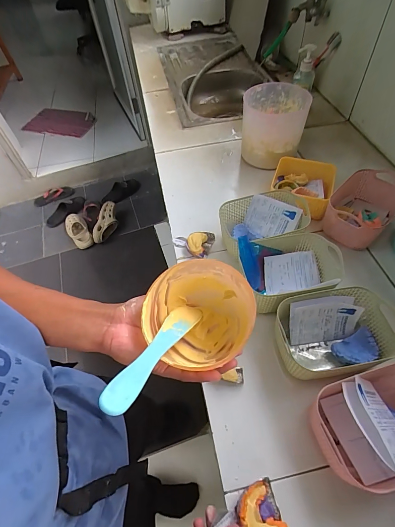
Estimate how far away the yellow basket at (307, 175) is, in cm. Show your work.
Opposite edges: (274, 174), (332, 193)
Physical size ≈ 14.6 cm
Apparent size = √((332 − 274)² + (193 − 174)²) = 61 px
Focal length ≈ 290 px
Distance from the camera = focal length × physical size / apparent size = 290 × 14.6 / 61 = 69.4 cm
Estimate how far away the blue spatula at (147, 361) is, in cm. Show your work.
Opposite edges: (193, 307), (104, 413)
Physical size ≈ 14.0 cm
Apparent size = √((193 − 104)² + (413 − 307)²) = 138 px
Distance from the camera = focal length × physical size / apparent size = 290 × 14.0 / 138 = 29.4 cm
